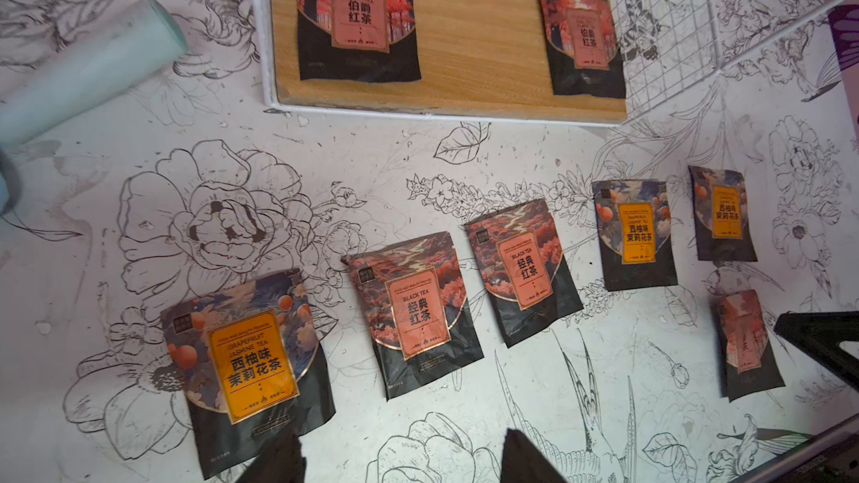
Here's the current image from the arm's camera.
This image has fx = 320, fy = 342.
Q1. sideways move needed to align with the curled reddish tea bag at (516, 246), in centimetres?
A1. 8.7 to the right

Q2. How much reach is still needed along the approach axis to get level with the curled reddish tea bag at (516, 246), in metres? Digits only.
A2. 0.164

